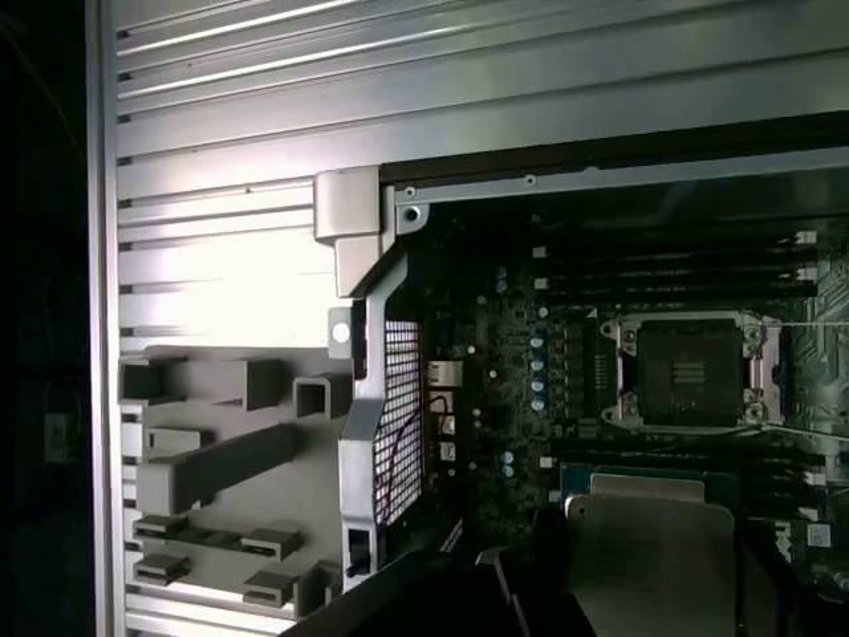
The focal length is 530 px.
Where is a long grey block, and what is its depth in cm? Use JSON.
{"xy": [173, 483], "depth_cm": 25.6}
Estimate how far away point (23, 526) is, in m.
1.54
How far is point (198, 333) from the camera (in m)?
0.38
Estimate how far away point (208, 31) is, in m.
0.39
